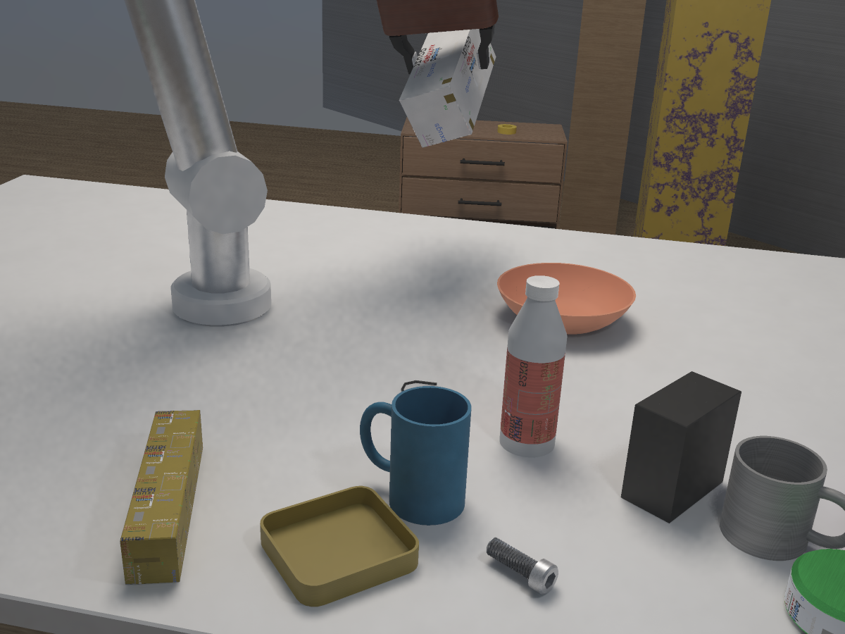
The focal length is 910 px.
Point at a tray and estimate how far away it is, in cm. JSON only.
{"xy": [338, 544], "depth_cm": 74.9}
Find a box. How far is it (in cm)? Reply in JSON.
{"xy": [163, 499], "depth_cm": 72.9}
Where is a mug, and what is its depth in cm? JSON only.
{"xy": [424, 452], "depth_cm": 75.1}
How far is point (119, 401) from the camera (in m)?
0.95
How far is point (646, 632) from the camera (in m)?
0.68
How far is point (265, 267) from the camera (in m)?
1.30
